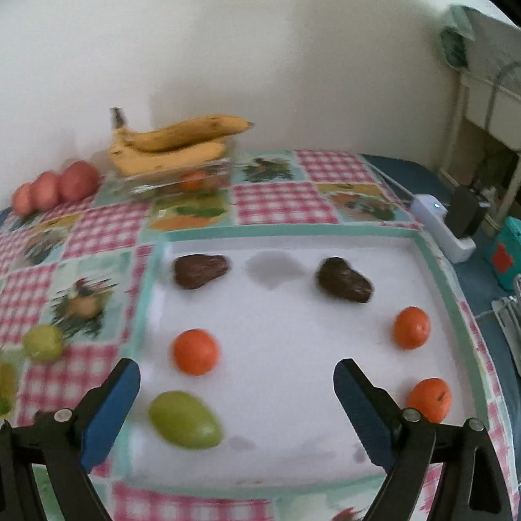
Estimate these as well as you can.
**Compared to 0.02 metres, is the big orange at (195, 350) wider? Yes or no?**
Yes.

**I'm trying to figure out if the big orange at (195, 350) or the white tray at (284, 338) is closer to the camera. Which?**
Going with the big orange.

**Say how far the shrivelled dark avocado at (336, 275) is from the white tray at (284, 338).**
Looks like 7.0 centimetres.

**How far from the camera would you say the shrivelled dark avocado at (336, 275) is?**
It's 21.0 centimetres away.

